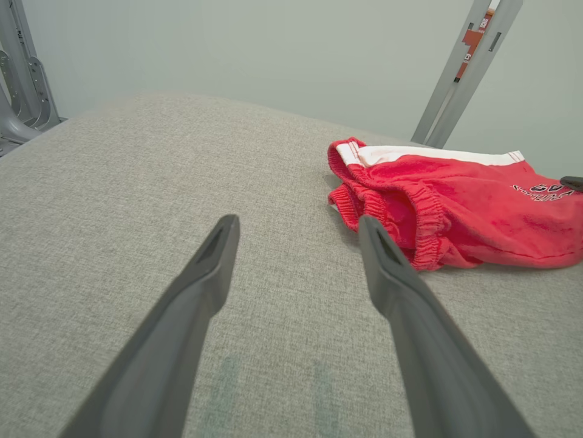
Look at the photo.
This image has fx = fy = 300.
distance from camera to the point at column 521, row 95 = 23.3 in
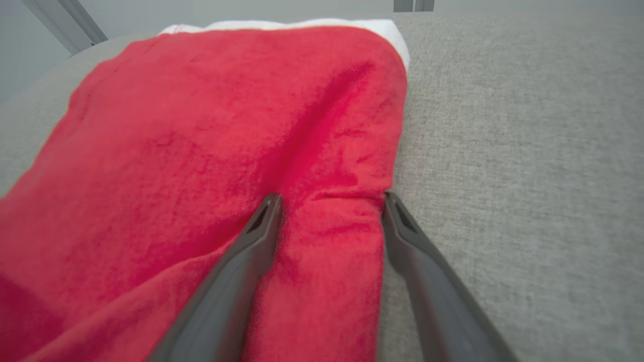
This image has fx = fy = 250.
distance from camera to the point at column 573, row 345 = 2.6 in
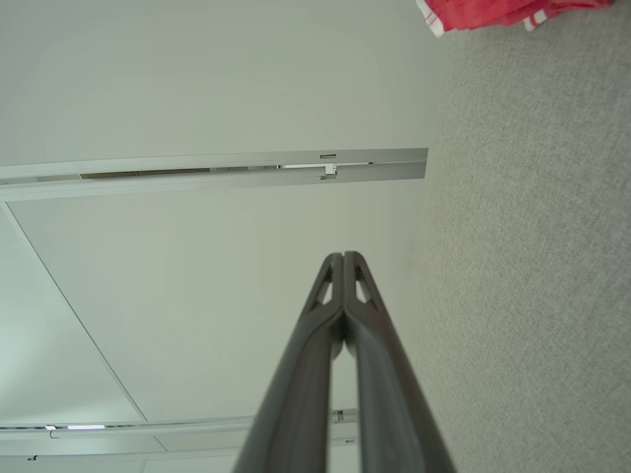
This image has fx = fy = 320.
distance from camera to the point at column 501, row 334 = 9.0 in
